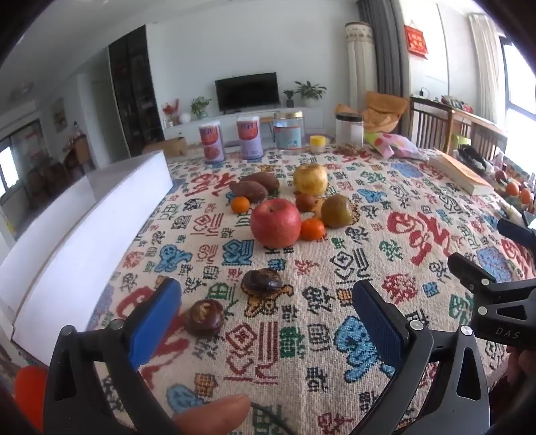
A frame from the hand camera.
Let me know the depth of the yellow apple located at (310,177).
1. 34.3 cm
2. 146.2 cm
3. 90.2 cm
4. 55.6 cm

1

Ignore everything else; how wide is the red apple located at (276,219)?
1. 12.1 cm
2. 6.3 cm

2

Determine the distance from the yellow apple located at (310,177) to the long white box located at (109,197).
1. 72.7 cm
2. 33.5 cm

2

